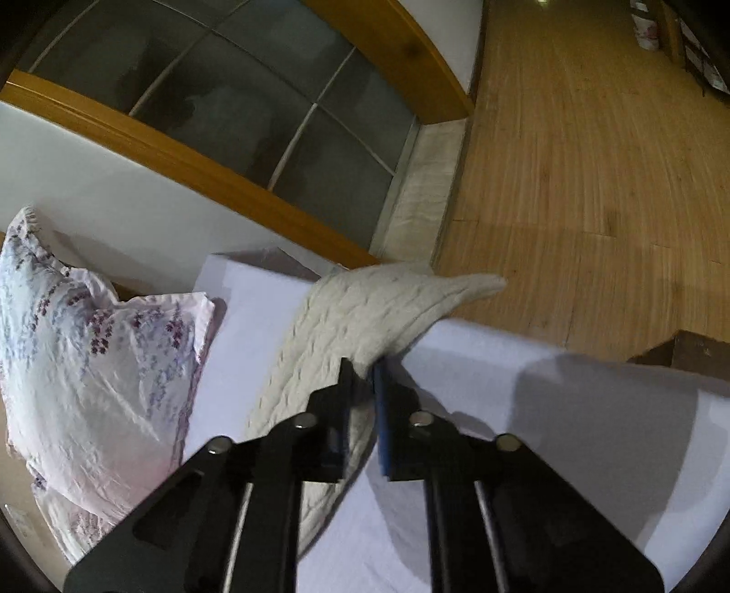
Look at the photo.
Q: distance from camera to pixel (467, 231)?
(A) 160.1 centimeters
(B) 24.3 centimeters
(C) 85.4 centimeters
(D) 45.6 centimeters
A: C
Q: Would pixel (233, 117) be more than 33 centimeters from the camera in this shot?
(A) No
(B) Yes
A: B
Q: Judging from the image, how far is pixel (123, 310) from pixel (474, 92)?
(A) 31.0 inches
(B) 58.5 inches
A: B
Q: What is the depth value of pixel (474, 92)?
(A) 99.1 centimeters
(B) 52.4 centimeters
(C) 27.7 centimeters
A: A
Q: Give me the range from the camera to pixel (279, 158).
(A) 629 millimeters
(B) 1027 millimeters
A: A
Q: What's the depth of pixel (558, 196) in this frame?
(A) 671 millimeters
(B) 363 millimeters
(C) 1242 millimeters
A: A
